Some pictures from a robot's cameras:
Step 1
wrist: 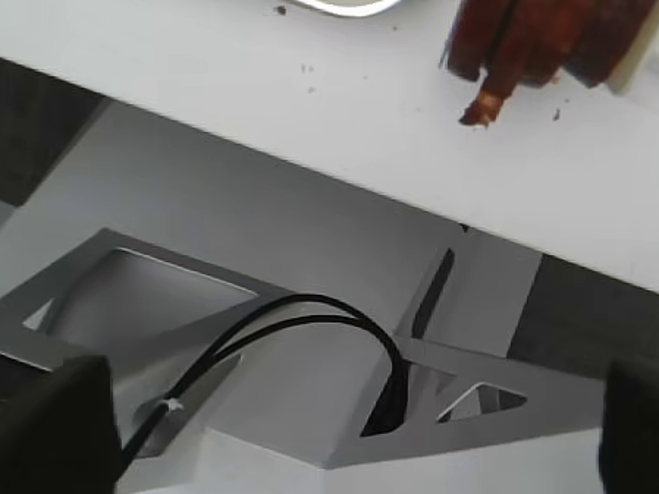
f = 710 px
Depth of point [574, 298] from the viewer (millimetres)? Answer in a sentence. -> The camera is 1110 mm from point [574, 298].
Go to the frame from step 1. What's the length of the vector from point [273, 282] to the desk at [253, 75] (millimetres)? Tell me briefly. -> Straight line: 270 mm.
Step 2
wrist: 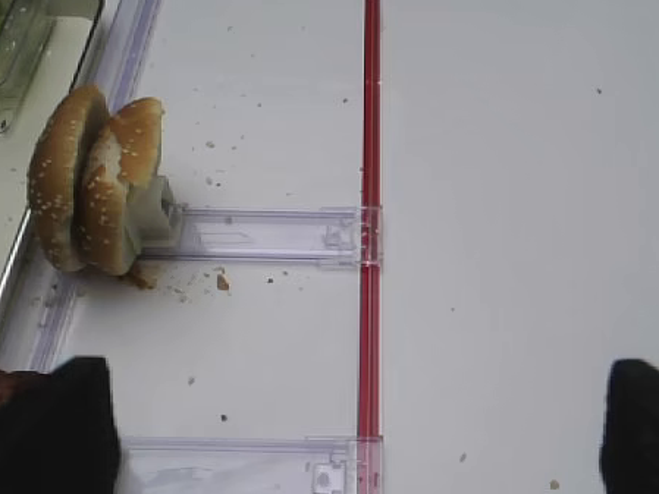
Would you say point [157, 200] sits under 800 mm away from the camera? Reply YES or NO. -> YES
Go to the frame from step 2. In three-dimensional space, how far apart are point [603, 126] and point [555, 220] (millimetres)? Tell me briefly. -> roughly 88 mm
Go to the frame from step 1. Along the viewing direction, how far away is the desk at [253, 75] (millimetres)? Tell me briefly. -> Close to 259 mm.
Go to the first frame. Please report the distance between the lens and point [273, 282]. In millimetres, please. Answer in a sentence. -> I'd estimate 515 mm.
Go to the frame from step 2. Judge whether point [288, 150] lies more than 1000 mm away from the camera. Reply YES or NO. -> NO
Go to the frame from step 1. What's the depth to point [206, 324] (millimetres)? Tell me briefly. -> 398 mm.
